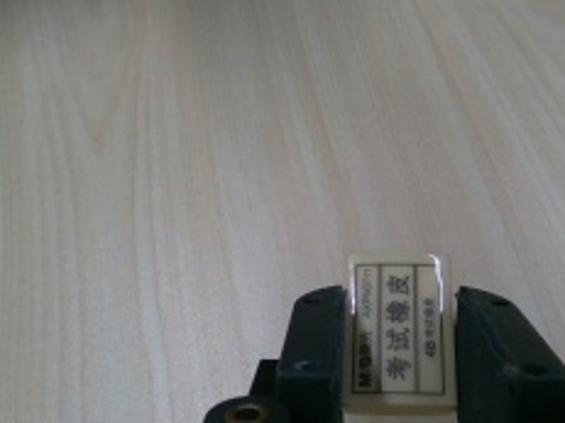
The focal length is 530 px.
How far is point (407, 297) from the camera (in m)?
0.10
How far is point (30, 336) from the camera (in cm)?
15.2
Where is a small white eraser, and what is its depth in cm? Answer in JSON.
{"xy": [399, 370], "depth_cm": 9.1}
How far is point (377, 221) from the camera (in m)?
0.16
